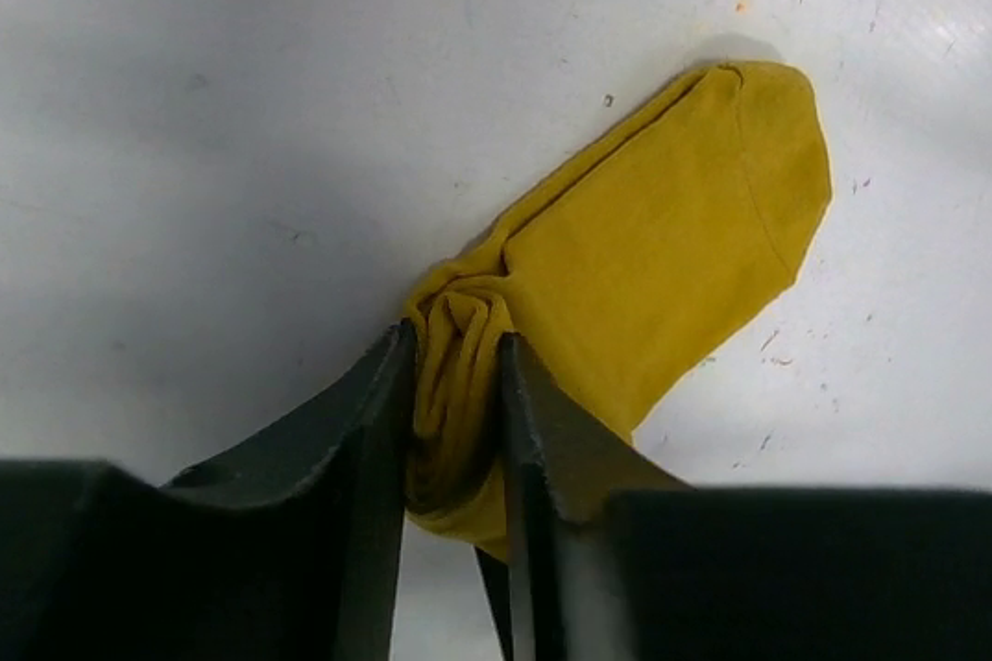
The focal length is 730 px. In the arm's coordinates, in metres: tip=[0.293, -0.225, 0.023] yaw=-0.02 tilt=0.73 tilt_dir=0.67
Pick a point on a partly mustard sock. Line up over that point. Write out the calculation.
Partly mustard sock: at (673, 228)
Where the gripper would land: (459, 345)
Offset right in the image ≈ 0.068 m
Offset up in the image ≈ 0.008 m
Image right, in the arm's axes = (cos(yaw), sin(yaw)) = (cos(-0.02), sin(-0.02)) = (1.000, -0.020)
Image up, in the arm's axes = (-sin(yaw), cos(yaw)) = (0.020, 1.000)
Move = offset right × image right + offset up × image up = 0.068 × (1.000, -0.020) + 0.008 × (0.020, 1.000) = (0.068, 0.007) m
Goal = tip + move = (0.293, -0.225) + (0.068, 0.007) = (0.361, -0.218) m
Length of the move = √(0.068² + 0.007²) = 0.068 m
Lined up to begin with (within 0.02 m)? 0.068 ≥ 0.02, so no
